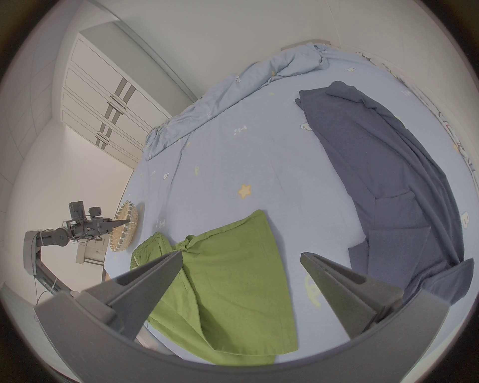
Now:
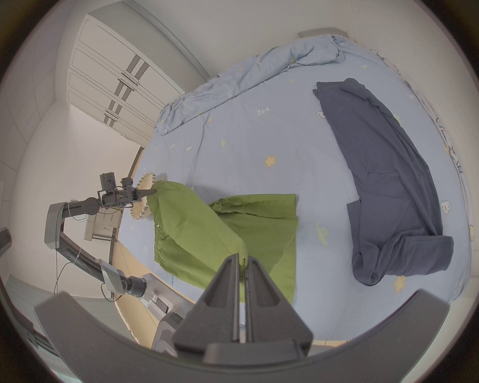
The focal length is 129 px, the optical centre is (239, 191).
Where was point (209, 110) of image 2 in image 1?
[189, 133]
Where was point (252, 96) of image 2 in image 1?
[230, 115]
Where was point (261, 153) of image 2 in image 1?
[235, 181]
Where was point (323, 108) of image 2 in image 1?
[308, 118]
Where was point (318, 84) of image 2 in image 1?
[301, 92]
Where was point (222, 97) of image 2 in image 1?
[202, 119]
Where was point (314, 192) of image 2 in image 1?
[302, 233]
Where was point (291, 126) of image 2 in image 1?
[270, 144]
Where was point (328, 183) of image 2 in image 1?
[321, 218]
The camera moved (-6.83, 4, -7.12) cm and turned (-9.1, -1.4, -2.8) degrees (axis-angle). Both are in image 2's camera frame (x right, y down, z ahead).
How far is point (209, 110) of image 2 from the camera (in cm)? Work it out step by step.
Same point in image 1: (189, 133)
Lens distortion: too large to triangulate
Depth ≈ 66.5 cm
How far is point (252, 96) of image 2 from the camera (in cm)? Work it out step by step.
Same point in image 1: (230, 115)
Lens distortion: too large to triangulate
Depth ≈ 51.7 cm
